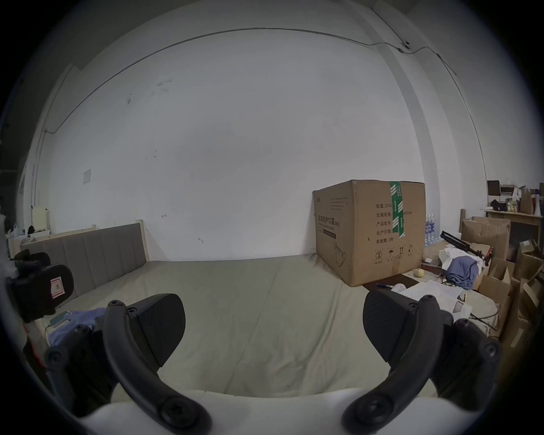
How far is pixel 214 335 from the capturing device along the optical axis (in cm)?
41.2

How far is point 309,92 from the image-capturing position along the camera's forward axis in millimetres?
1177

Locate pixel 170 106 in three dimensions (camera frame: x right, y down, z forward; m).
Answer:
(-0.987, -1.087, 1.124)

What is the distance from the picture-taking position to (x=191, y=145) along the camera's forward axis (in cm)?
117.2

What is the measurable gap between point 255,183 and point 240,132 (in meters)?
0.450

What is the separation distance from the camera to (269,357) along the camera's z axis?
0.326 metres

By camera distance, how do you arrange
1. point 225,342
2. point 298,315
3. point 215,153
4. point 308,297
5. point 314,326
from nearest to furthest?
1. point 225,342
2. point 314,326
3. point 298,315
4. point 308,297
5. point 215,153

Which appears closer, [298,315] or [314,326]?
[314,326]

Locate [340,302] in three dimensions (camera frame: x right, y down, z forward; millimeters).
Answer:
(275, 339, 555)

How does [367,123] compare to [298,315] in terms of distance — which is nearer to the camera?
[298,315]

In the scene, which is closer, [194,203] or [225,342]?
[225,342]

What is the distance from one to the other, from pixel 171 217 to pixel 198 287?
751 millimetres

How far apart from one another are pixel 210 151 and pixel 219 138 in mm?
128

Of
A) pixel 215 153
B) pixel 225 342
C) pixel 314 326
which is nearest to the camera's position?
pixel 225 342

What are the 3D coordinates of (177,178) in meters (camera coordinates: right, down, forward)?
(-0.796, -0.331, 1.186)

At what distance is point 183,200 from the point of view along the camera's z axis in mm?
1202

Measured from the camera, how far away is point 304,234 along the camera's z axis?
126.7 centimetres

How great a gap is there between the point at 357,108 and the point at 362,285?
1562 mm

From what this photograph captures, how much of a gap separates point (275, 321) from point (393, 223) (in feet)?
2.252

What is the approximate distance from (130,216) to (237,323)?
1.483 meters

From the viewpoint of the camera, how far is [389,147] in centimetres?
123.8

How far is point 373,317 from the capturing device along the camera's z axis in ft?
0.220

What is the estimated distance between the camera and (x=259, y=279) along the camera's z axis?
0.853 meters
